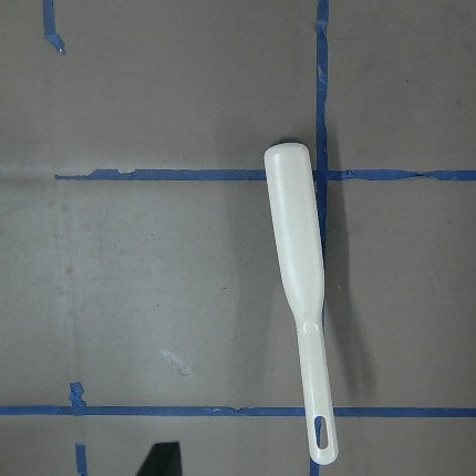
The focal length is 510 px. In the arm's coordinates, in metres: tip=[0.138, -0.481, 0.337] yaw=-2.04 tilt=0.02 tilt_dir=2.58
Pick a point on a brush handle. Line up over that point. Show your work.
Brush handle: pixel (287, 161)
Where the gripper would land: (310, 288)
Error right in the picture ≈ -0.018 m
Error up in the picture ≈ 0.110 m
Picture right, in the arm's axes = (cos(yaw), sin(yaw)) = (cos(-2.04), sin(-2.04)) = (-0.452, -0.892)
Picture up, in the arm's axes = (-sin(yaw), cos(yaw)) = (0.892, -0.452)
Move = error right × picture right + error up × picture up = -0.018 × (-0.452, -0.892) + 0.110 × (0.892, -0.452) = (0.106, -0.034) m
New position = tip + move = (0.138, -0.481) + (0.106, -0.034) = (0.244, -0.515) m
Length of the move = √(0.106² + (-0.034)²) = 0.111 m
Lined up already (within 0.02 m)? 0.111 ≥ 0.02, so no
